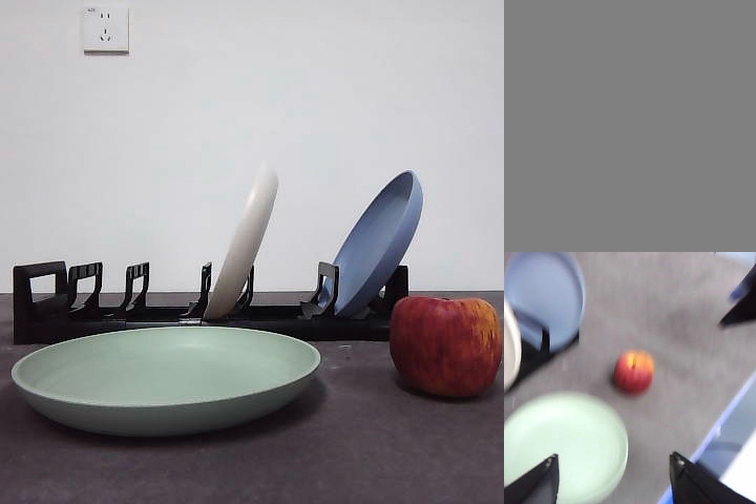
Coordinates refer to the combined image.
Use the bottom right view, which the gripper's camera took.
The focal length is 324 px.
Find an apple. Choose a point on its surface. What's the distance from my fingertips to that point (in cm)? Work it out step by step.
Where the fingertips would meet: pixel (617, 476), depth ≈ 12.3 cm
Apple: pixel (633, 372), depth ≈ 55.3 cm
Forward = object depth - fingertip depth = 55.3 - 12.3 = 43.0 cm
Right of the fingertips ≈ 3.0 cm
Down from the fingertips ≈ -7.5 cm
Straight-line distance = √(forward² + right² + down²) = √(43.0² + 3.0² + (-7.5)²) = 43.8 cm
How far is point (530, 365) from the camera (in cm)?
59.9
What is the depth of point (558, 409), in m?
0.546
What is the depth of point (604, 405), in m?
0.575
